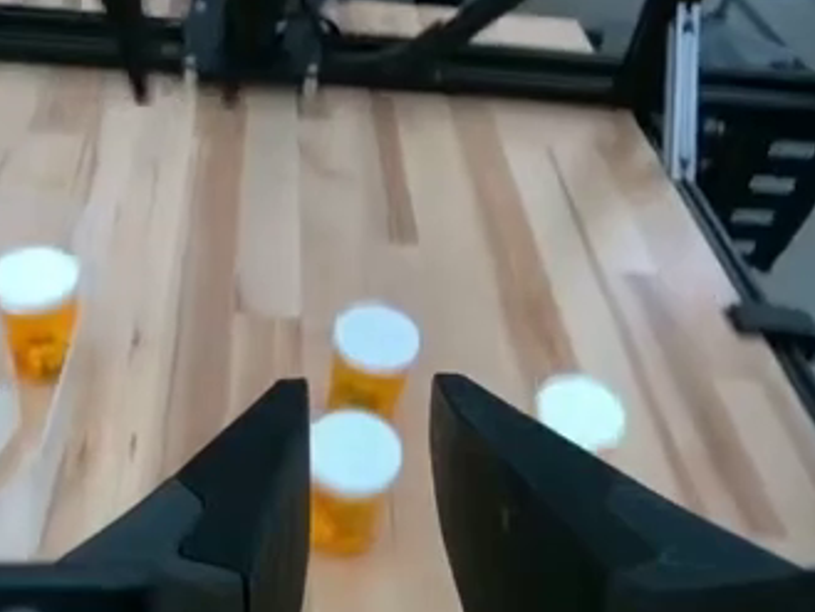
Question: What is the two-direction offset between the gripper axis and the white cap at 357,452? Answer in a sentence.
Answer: The sideways and vertical offset from the gripper's axis to the white cap at 357,452 is 13 millimeters right and 148 millimeters down.

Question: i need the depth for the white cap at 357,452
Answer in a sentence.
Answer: The estimated depth of the white cap at 357,452 from the camera is 369 millimeters.

